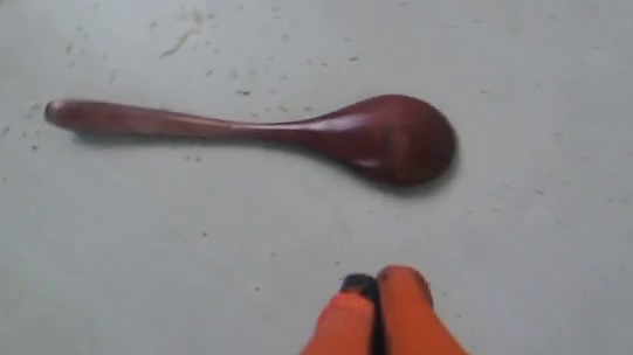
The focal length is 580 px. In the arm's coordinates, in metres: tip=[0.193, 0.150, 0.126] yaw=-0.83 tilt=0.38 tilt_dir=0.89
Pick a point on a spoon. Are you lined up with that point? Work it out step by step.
Spoon: at (268, 127)
Going straight down, the gripper lands at: (388, 243)
Offset right in the picture ≈ -0.055 m
Offset up in the picture ≈ 0.051 m
Picture right, in the arm's axes = (cos(yaw), sin(yaw)) = (cos(-0.83), sin(-0.83)) = (0.675, -0.738)
Picture up, in the arm's axes = (-sin(yaw), cos(yaw)) = (0.738, 0.675)
Move = offset right × picture right + offset up × picture up = -0.055 × (0.675, -0.738) + 0.051 × (0.738, 0.675) = (0.001, 0.075) m
Goal = tip + move = (0.193, 0.150) + (0.001, 0.075) = (0.194, 0.225) m
Distance to move = √(0.001² + 0.075²) = 0.075 m
Lined up (within 0.02 m)? 0.075 ≥ 0.02, so no
